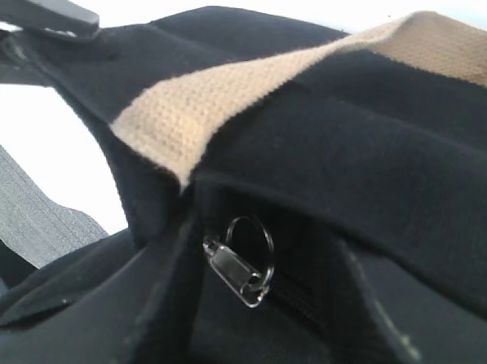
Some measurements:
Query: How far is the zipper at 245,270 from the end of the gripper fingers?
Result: 13 millimetres from the fingertips.
